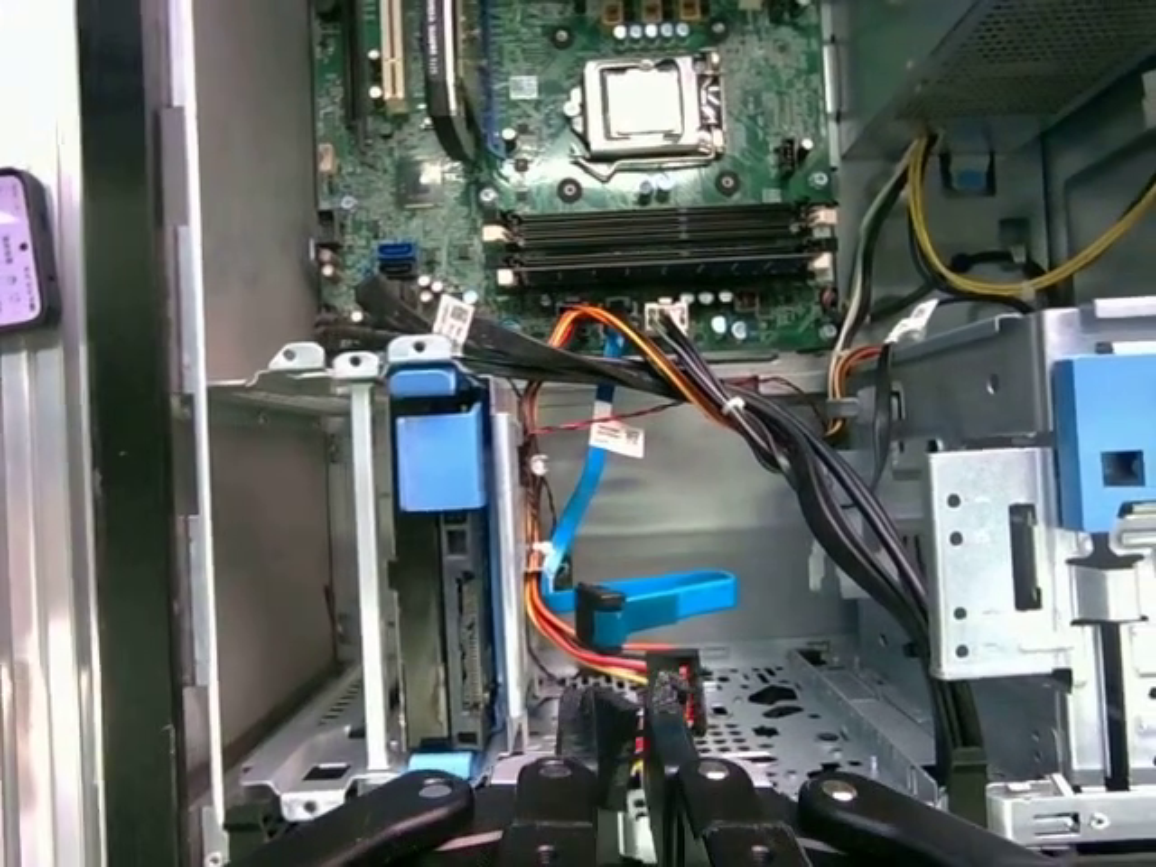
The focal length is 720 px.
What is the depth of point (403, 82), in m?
0.33
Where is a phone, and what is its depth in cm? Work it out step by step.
Location: (29, 293)
Edge pixels: (28, 176), (28, 327)
Apparent span = 327 − 176 = 151 px
Real span ≈ 7.4 cm
Depth = focal length × real span ÷ apparent span = 720 × 7.4 ÷ 151 = 35.3 cm
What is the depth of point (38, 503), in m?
0.35
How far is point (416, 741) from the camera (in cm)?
19.7
